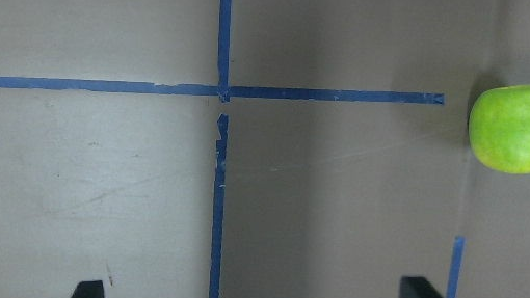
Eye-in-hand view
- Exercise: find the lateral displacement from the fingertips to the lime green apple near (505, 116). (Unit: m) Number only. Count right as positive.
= +0.234
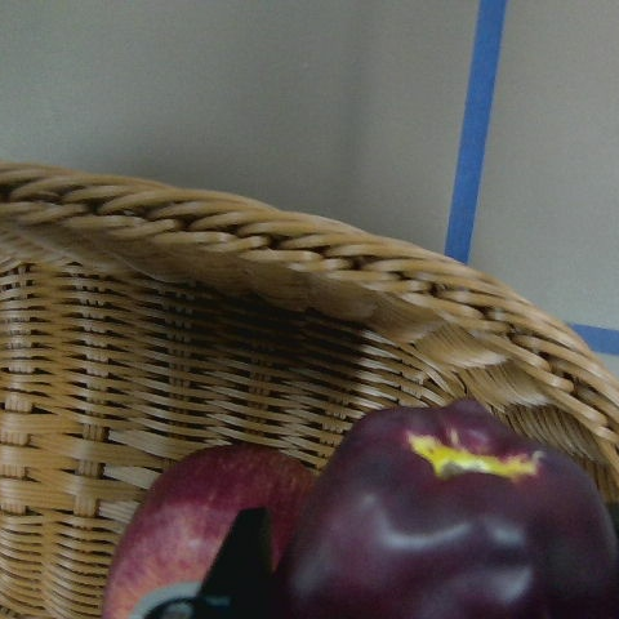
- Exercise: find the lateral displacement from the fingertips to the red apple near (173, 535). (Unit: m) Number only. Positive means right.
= -0.078
